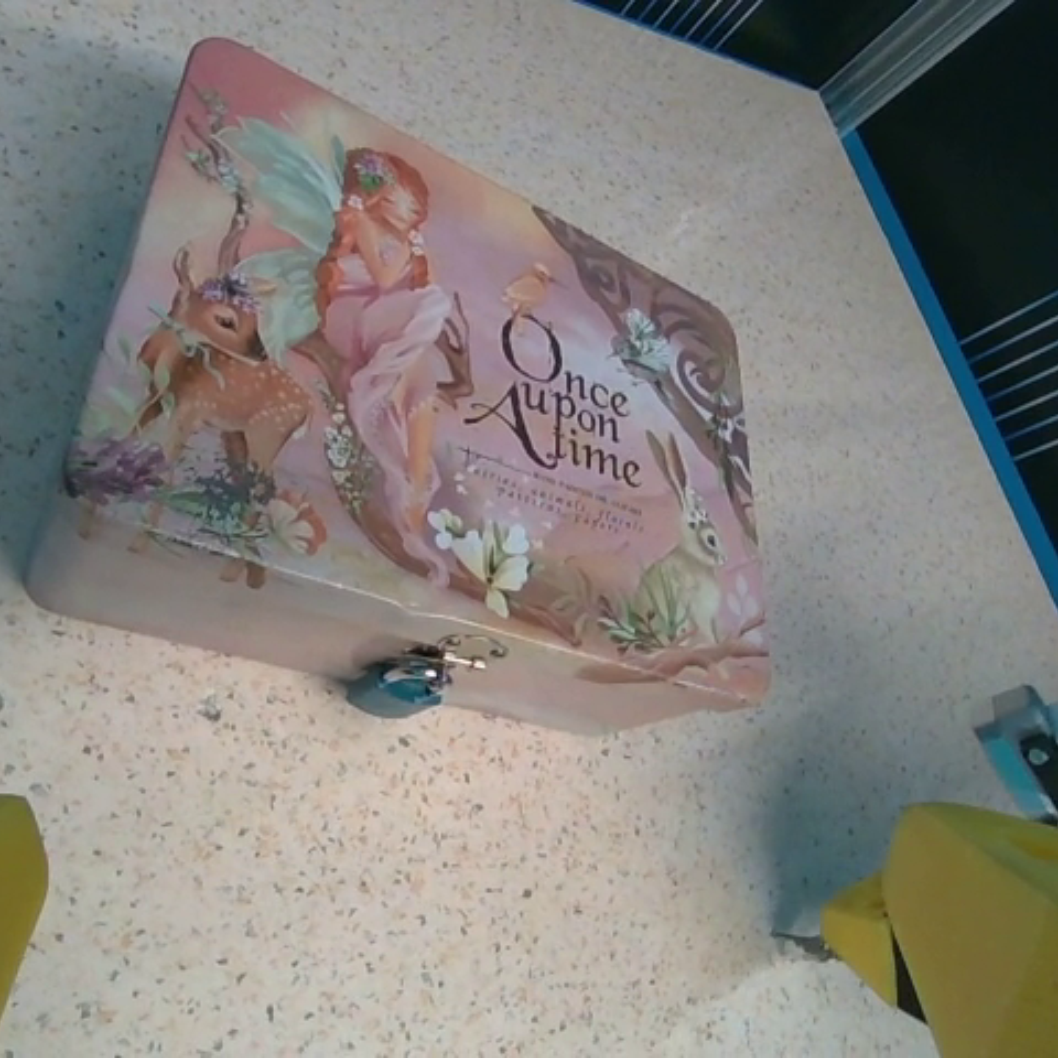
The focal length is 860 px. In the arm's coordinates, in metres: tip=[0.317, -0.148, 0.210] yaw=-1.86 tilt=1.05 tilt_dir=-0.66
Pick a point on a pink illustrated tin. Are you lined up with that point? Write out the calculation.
Pink illustrated tin: at (397, 413)
Going straight down, the gripper lands at: (87, 910)
Gap right in the image ≈ 0.046 m
Gap up in the image ≈ 0.137 m
Image right, in the arm's axes = (cos(yaw), sin(yaw)) = (cos(-1.86), sin(-1.86)) = (-0.285, -0.958)
Image up, in the arm's axes = (-sin(yaw), cos(yaw)) = (0.958, -0.285)
Move = gap right × image right + gap up × image up = 0.046 × (-0.285, -0.958) + 0.137 × (0.958, -0.285) = (0.118, -0.083) m
Goal = tip + move = (0.317, -0.148) + (0.118, -0.083) = (0.435, -0.231) m
Distance to move = √(0.118² + (-0.083)²) = 0.144 m
Lined up (within 0.02 m)? 0.144 ≥ 0.02, so no
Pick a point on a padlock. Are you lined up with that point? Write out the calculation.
Padlock: at (402, 684)
Going straight down, the gripper lands at: (87, 910)
Gap right in the image ≈ 0.075 m
Gap up in the image ≈ 0.069 m
Image right, in the arm's axes = (cos(yaw), sin(yaw)) = (cos(-1.86), sin(-1.86)) = (-0.285, -0.958)
Image up, in the arm's axes = (-sin(yaw), cos(yaw)) = (0.958, -0.285)
Move = gap right × image right + gap up × image up = 0.075 × (-0.285, -0.958) + 0.069 × (0.958, -0.285) = (0.045, -0.092) m
Goal = tip + move = (0.317, -0.148) + (0.045, -0.092) = (0.362, -0.240) m
Distance to move = √(0.045² + (-0.092)²) = 0.102 m
Lined up (within 0.02 m)? 0.102 ≥ 0.02, so no
